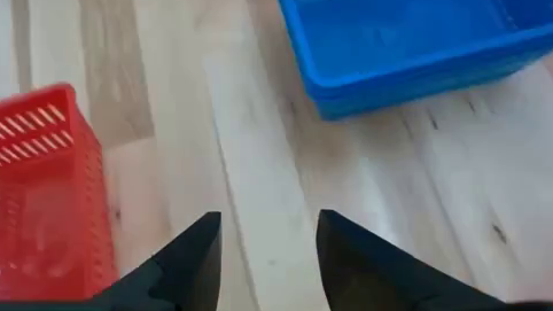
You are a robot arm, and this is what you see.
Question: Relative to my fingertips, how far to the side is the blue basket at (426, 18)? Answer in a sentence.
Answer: To be in line with the blue basket at (426, 18), the fingertips should slide 12.6 cm right.

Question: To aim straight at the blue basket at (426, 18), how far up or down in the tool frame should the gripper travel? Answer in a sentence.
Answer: In end-effector coordinates, the vertical delta from the gripper's pointing axis to the blue basket at (426, 18) is 5.9 cm up.

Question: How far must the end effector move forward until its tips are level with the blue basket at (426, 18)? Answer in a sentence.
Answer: The axial distance from the jaws to the blue basket at (426, 18) is 18.7 cm.

